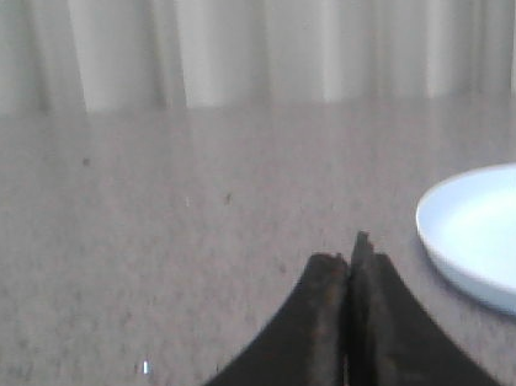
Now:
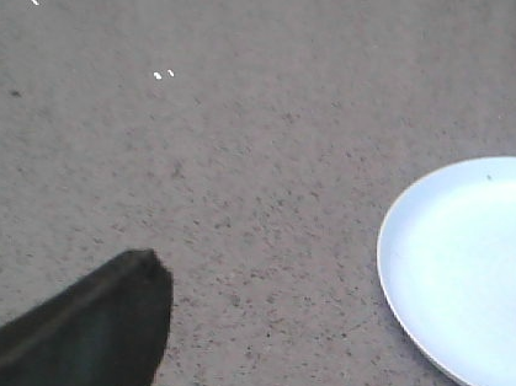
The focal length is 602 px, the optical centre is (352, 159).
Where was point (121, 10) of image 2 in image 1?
[179, 114]
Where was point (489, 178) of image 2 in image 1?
out of view
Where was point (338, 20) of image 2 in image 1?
[370, 111]
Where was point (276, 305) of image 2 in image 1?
hidden
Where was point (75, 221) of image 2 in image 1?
[131, 225]
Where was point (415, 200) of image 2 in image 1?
[449, 194]
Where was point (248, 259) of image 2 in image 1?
[290, 243]
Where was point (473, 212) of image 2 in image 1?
[506, 210]
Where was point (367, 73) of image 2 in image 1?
[398, 137]
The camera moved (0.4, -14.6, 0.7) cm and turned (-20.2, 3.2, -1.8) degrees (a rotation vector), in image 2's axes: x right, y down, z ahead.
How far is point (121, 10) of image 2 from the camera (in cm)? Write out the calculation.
In image 1: (179, 114)
Lens distortion: small
Corrected for the turn = (179, 114) rotated by (20.2, -3.2, 1.8) degrees = (128, -125)
Shift in y = -125 - 10 = -135 px
Pixels from centre = -125 - 159 = -284 px
Depth = (focal length · move down - pixels from centre · move ahead) / shift = (602 · (-14.6) - (-284) · 0.7) / (-135) = (-8789.2 - (-198.8)) / (-135) = -8590.4 / (-135) = 63.6 cm
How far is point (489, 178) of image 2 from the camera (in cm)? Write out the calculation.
In image 1: out of view, so can't triangulate
Estimated depth ≈ 41.8 cm
